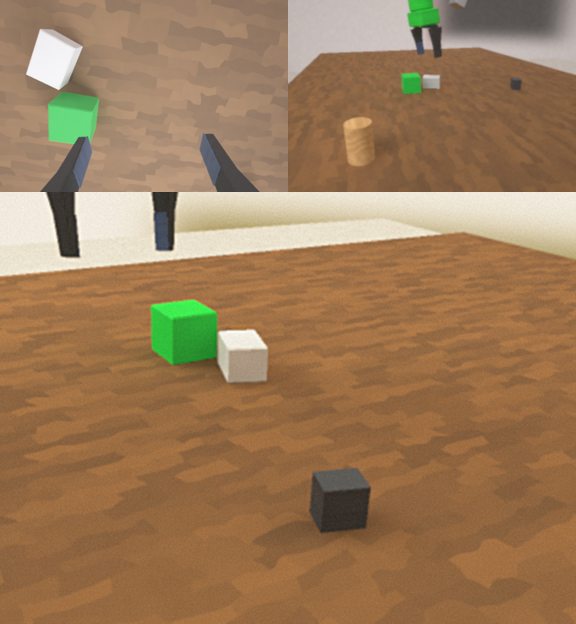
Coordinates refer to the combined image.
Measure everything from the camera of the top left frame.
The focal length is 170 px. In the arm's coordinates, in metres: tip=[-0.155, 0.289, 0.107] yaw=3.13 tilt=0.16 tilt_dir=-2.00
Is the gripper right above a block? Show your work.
Block: pixel (72, 117)
Going straight down, the gripper lands at: (138, 96)
Offset right in the image: about -0.066 m
Offset up in the image: about -0.005 m
Image right, in the arm's axes = (cos(yaw), sin(yaw)) = (cos(3.13), sin(3.13)) = (-1.000, 0.012)
Image up, in the arm's axes = (-sin(yaw), cos(yaw)) = (-0.012, -1.000)
Move = offset right * image right + offset up * image up = -0.066 * (-1.000, 0.012) + (-0.005) * (-0.012, -1.000) = (0.066, 0.004) m
Goal = tip + move = (-0.155, 0.289) + (0.066, 0.004) = (-0.089, 0.293) m
Length of the move = sqrt(0.066^2 + 0.004^2) = 0.066 m
Lined up (within 0.02 m)? 0.066 >= 0.02, so no
